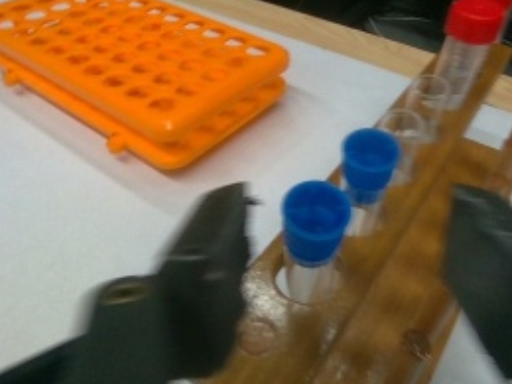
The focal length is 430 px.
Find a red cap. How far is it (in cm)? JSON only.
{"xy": [475, 14], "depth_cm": 16.4}
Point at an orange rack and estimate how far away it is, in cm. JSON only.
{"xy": [162, 75], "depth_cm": 28.8}
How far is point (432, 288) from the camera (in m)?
0.213
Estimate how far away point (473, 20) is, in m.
0.164
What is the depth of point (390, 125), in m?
0.186
